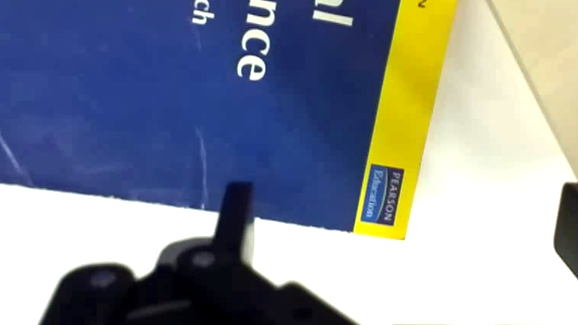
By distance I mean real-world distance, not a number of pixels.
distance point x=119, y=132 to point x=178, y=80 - 3 cm
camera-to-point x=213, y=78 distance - 23 cm
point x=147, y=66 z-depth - 22 cm
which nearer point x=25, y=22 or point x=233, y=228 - point x=233, y=228
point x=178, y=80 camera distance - 23 cm
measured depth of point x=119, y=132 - 23 cm
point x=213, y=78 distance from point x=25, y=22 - 7 cm
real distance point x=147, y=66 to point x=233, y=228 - 12 cm
